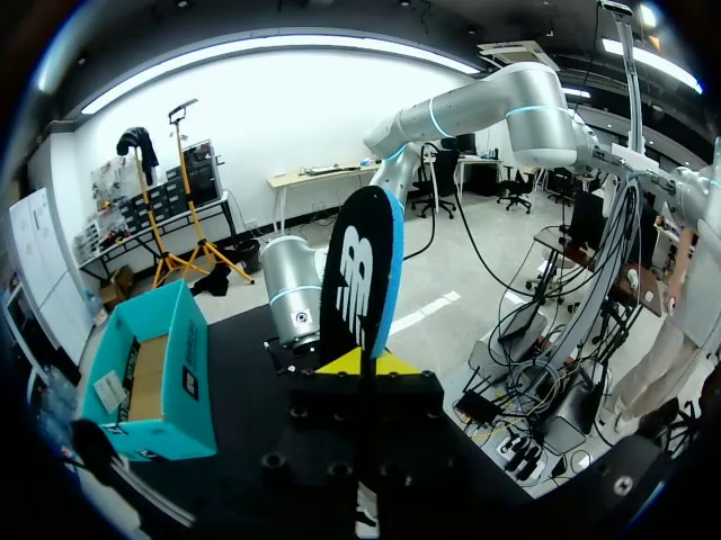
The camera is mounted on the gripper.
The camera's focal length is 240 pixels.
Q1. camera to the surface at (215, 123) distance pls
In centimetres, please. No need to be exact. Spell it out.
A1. One hundred ninety-five centimetres

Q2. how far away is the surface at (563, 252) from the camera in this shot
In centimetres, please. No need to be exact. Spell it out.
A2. Eighty centimetres

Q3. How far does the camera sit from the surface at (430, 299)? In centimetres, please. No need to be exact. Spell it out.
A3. One hundred seventy-five centimetres

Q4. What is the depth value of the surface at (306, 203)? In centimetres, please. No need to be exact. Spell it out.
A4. Three hundred three centimetres

